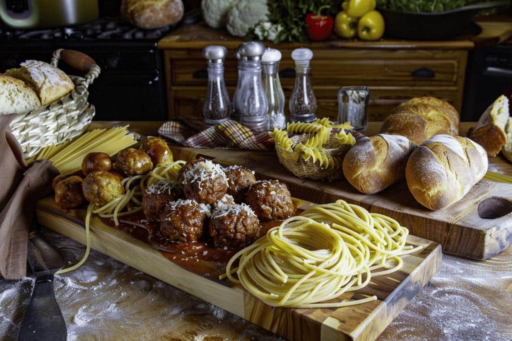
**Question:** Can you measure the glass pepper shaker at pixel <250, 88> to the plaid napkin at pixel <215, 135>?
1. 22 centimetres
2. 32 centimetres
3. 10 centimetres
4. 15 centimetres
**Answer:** 3. 10 centimetres

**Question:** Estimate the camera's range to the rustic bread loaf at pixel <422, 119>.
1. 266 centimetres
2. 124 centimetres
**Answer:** 2. 124 centimetres

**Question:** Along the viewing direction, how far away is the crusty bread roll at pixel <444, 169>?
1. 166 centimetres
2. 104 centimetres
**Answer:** 2. 104 centimetres

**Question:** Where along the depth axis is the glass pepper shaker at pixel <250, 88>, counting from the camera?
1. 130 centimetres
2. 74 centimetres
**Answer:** 1. 130 centimetres

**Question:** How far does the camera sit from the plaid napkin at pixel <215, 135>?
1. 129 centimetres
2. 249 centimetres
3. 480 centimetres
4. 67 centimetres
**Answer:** 1. 129 centimetres

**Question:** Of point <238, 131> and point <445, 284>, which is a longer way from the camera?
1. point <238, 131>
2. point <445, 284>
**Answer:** 1. point <238, 131>

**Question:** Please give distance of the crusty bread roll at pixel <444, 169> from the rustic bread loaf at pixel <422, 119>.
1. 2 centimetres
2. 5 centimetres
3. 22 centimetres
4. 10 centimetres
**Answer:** 3. 22 centimetres

